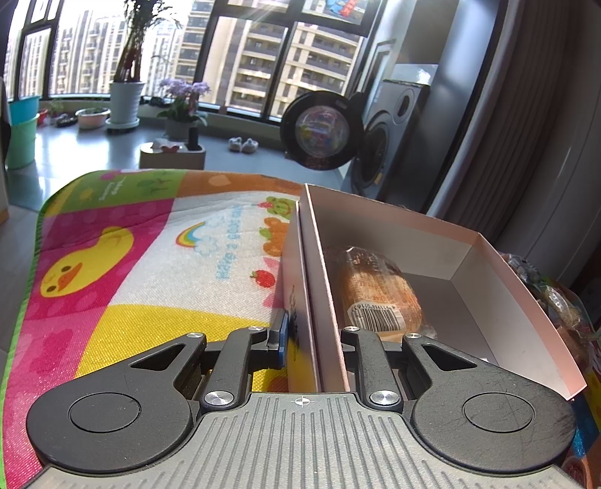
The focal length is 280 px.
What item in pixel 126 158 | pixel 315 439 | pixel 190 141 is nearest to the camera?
pixel 315 439

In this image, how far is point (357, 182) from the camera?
1.58m

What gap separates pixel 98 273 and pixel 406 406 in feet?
0.88

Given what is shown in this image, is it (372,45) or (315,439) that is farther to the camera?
(372,45)

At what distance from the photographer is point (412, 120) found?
104.5cm

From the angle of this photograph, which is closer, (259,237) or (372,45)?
(259,237)

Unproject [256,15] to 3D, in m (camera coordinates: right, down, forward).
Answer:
(-0.380, -1.973, 1.762)

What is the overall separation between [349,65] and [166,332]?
8.579ft

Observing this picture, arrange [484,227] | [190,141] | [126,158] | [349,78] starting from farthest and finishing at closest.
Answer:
1. [349,78]
2. [126,158]
3. [190,141]
4. [484,227]

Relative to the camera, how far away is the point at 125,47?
1497 mm

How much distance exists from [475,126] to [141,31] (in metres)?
2.44

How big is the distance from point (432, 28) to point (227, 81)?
1821 mm

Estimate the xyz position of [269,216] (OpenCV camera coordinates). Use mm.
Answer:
(-33, -33, 291)

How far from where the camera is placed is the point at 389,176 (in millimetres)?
1212

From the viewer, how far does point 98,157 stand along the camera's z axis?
141.7cm

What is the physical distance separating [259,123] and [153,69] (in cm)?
115.7

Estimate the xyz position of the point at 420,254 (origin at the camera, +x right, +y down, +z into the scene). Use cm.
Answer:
(11.9, 0.6, 26.3)

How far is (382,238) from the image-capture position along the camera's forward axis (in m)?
0.24

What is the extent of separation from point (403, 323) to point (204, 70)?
262.4 centimetres

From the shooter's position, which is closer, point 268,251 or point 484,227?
point 268,251

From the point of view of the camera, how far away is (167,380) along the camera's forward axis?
0.203 feet

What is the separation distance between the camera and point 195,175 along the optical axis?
0.36m

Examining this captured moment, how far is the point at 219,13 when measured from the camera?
1712 millimetres
